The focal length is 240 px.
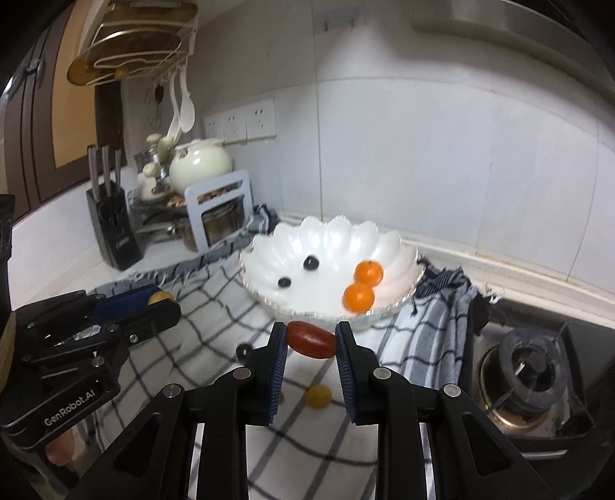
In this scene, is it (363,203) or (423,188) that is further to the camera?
(363,203)

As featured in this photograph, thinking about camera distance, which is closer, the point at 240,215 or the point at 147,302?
the point at 147,302

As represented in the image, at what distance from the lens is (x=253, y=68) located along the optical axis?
0.401m

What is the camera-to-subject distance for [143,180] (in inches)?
19.66

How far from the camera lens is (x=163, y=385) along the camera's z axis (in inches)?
9.04

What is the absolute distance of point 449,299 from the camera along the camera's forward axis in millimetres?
330

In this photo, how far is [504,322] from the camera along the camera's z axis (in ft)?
0.715

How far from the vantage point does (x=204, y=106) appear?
0.516 meters

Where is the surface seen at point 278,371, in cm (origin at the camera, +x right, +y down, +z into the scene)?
(-1.3, 4.4, 9.1)

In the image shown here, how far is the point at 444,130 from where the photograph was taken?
310 mm

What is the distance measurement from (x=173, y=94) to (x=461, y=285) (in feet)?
2.485

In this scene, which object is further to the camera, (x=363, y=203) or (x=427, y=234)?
(x=363, y=203)

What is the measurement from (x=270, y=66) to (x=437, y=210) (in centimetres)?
47.2

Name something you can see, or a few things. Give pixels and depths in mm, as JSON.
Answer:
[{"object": "oblong red fruit", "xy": [312, 339], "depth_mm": 111}]

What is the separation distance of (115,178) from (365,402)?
627 mm

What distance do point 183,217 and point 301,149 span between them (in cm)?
30.2

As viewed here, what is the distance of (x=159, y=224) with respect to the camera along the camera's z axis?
549 millimetres

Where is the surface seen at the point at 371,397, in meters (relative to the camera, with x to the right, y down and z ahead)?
(0.021, 0.046, 0.071)
